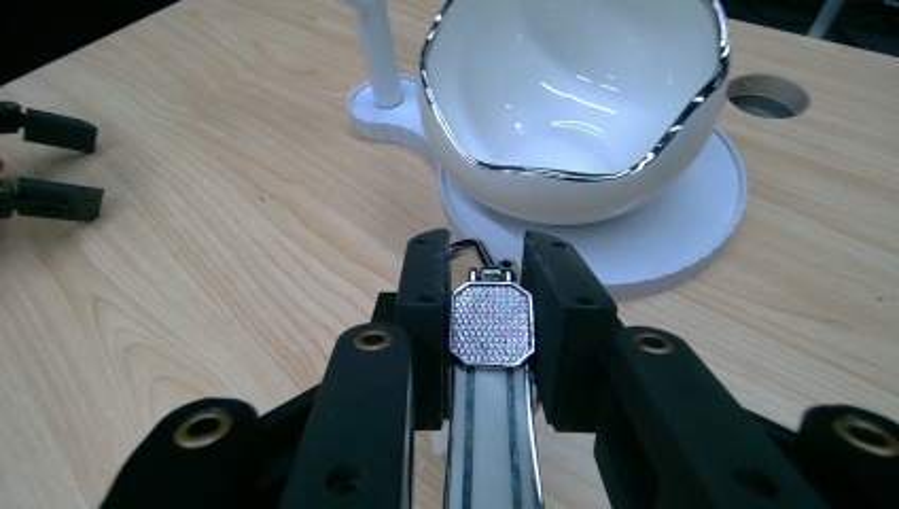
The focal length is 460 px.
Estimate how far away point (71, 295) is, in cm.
26.4
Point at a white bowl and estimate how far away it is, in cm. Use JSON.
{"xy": [573, 90], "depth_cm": 26.3}
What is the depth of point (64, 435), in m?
0.21
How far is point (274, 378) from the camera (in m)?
0.22
